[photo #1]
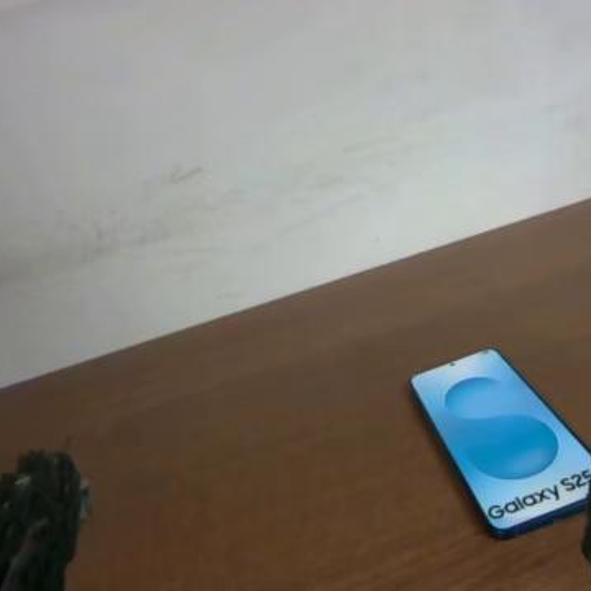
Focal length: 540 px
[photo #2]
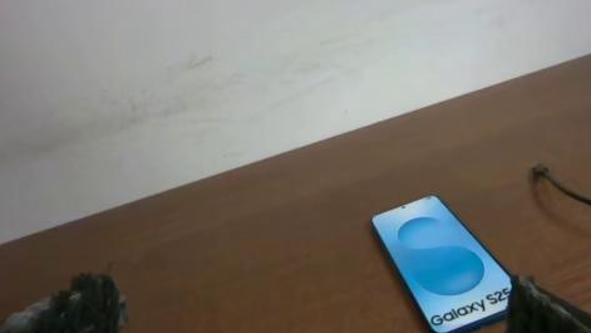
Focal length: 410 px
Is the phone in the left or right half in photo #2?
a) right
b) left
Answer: a
